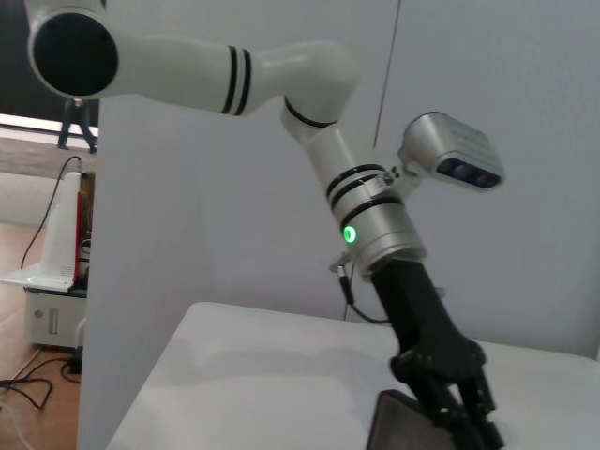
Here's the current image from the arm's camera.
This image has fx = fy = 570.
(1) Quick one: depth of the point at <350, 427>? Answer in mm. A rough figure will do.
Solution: 563 mm
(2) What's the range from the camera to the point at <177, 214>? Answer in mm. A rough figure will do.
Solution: 828 mm
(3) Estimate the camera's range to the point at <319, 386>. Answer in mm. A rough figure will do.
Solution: 632 mm
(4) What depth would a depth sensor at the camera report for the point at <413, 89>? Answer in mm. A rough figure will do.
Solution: 779 mm
